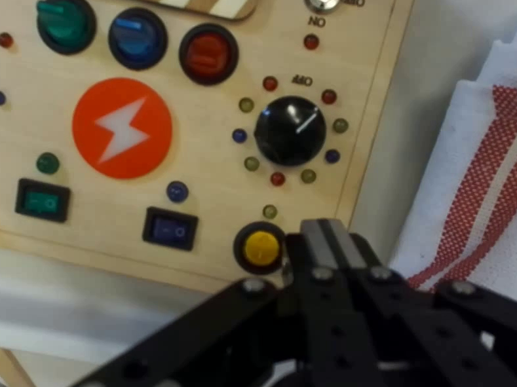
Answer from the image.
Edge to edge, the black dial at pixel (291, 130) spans 26 mm.
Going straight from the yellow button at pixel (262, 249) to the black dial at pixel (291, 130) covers 50 mm.
